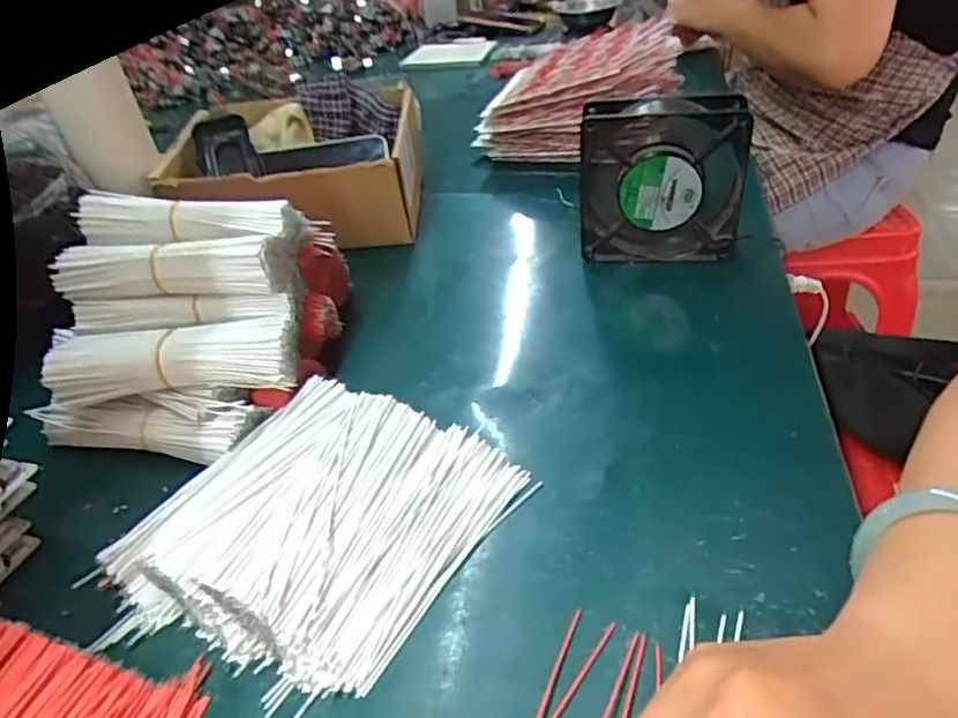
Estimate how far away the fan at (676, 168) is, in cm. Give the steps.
Edge pixels: (579, 177), (747, 177)
Real size ≈ 13.1 cm
Size in pixels = 747 − 579 = 168 px
Focal length ≈ 660 px
Distance = focal length × real size / size in pixels = 660 × 13.1 / 168 = 51.5 cm
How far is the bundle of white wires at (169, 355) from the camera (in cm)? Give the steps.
Edge pixels: (41, 372), (297, 350)
Real size ≈ 16.1 cm
Size in pixels = √((297 − 41)² + (372 − 350)²) = 257 px
Distance = focal length × real size / size in pixels = 660 × 16.1 / 257 = 41.3 cm
